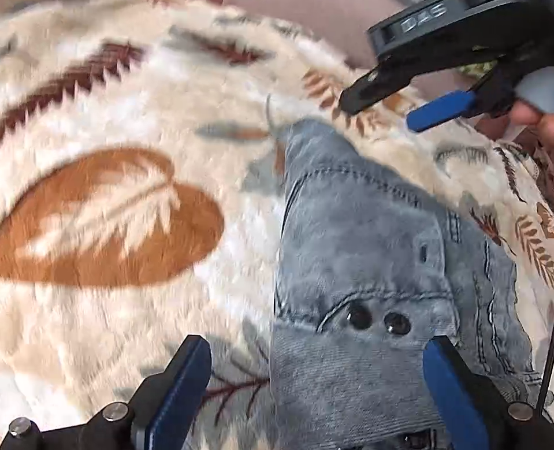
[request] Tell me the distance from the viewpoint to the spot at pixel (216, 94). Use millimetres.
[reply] The spot at pixel (216, 94) appears at a camera distance of 326 mm.
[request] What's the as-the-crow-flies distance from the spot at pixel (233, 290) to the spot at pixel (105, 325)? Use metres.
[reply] Measured in 3D, the distance from the spot at pixel (233, 290) to the spot at pixel (105, 325) is 0.074 m.
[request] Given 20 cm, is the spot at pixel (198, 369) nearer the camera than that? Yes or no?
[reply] Yes
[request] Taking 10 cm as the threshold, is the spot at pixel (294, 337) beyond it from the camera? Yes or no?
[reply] Yes
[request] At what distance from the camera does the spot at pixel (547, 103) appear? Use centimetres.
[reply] The spot at pixel (547, 103) appears at a camera distance of 12.4 cm.
